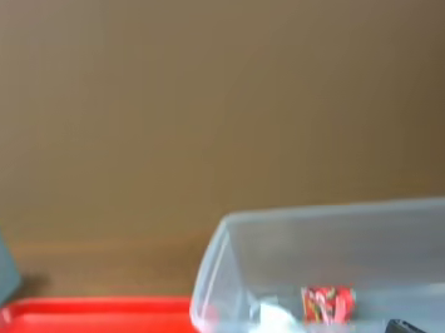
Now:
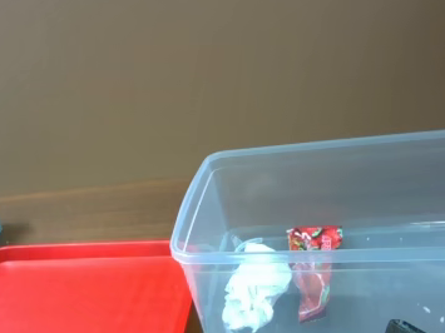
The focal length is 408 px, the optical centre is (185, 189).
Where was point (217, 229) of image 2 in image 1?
[233, 289]
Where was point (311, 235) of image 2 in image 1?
[325, 297]
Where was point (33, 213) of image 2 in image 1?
[52, 265]
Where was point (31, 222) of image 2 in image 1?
[50, 274]
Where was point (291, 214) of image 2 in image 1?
[305, 273]
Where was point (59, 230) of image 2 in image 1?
[77, 284]
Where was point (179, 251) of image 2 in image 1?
[199, 315]
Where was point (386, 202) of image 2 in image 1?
[399, 264]
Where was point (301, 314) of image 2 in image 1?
out of view
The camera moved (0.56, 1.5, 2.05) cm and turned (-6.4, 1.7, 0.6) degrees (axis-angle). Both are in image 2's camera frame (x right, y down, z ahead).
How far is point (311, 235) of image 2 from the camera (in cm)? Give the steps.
Same point in image 1: (325, 297)
Lens distortion: small
Corrected for the turn = (325, 297) rotated by (6.4, -1.7, -0.6) degrees = (309, 247)
Disparity in y = 247 - 235 = 12 px
Pixels from centre = 247 - 189 = 58 px
Depth = (focal length × move down - pixels from centre × move ahead) / disparity = (408 × 1.5 - 58 × 2.05) / 12 = (612 - 118.9) / 12 = 493.1 / 12 = 41.1 cm
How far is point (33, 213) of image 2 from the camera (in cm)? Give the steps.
Same point in image 1: (52, 265)
Lens distortion: small
Corrected for the turn = (52, 265) rotated by (6.4, -1.7, -0.6) degrees = (41, 221)
Disparity in x = 41 - 33 = 8 px, too small to triangulate
Depth by eye ≈ 62.9 cm
